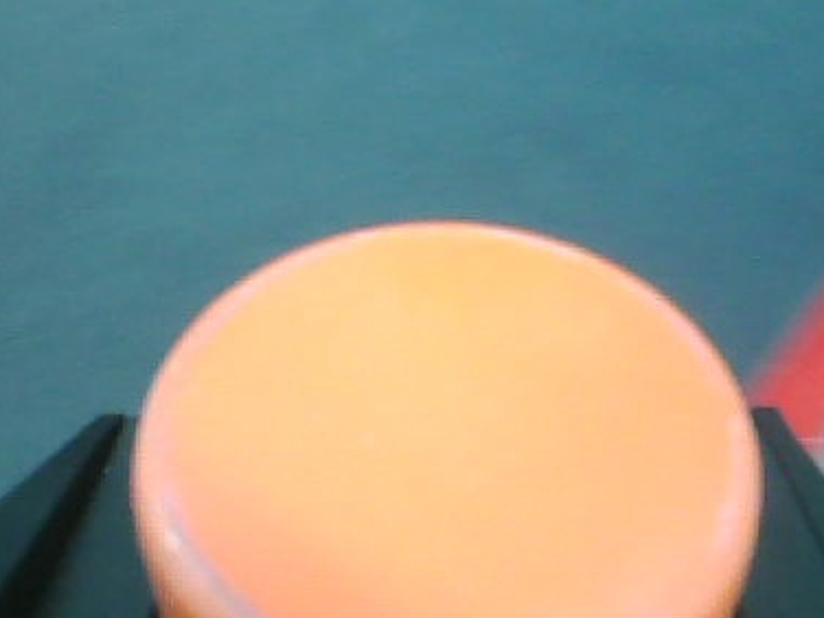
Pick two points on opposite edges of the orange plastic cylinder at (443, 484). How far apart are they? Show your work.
Physical span ≈ 4.6 cm
Edges: (132, 484), (761, 484)
Span in the image = 761 - 132 = 629 px
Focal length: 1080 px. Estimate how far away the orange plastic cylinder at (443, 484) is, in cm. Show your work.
Distance = focal length · physical span / span in the image = 1080 · 4.6 / 629 = 7.9 cm
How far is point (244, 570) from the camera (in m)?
0.072
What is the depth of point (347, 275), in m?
0.093
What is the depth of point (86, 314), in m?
0.429
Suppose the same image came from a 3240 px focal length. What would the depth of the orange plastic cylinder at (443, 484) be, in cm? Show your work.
Distance = focal length · physical span / span in the image = 3240 · 4.6 / 629 = 23.7 cm
